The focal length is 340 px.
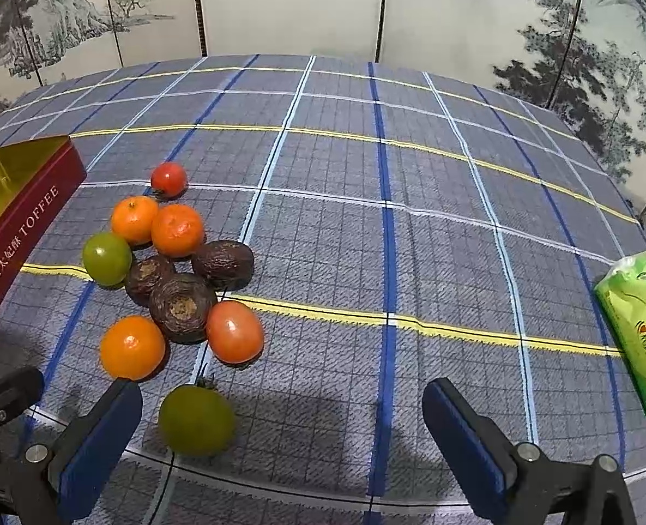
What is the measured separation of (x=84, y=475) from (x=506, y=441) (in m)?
0.106

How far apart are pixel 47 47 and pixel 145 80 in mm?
1092

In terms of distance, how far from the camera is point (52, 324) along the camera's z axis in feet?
0.573

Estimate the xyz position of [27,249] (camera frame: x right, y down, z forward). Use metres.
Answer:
(-0.256, -0.016, 0.208)

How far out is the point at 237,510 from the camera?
4.95 inches

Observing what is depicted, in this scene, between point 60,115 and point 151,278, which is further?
point 60,115

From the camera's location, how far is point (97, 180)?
27.7 centimetres

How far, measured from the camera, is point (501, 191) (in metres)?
0.310

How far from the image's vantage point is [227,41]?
2.552 ft

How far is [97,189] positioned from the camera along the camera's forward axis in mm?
269

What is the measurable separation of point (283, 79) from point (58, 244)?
38.5cm

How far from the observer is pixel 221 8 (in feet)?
2.289

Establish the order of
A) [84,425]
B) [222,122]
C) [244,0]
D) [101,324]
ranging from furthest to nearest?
1. [244,0]
2. [222,122]
3. [101,324]
4. [84,425]

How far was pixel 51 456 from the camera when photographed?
4.9 cm

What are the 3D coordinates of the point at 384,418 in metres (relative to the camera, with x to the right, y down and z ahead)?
(0.035, 0.083, 0.163)

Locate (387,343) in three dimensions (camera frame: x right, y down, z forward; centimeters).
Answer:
(3.9, 4.7, 19.2)

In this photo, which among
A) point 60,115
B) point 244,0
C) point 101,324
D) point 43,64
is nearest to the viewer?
point 101,324

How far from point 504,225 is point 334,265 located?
0.555ft

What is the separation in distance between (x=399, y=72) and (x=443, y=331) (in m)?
0.498

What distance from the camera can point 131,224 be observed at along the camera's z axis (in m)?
0.206

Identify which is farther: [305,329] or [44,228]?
[44,228]

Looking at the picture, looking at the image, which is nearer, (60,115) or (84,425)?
(84,425)

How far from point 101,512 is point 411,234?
0.911ft
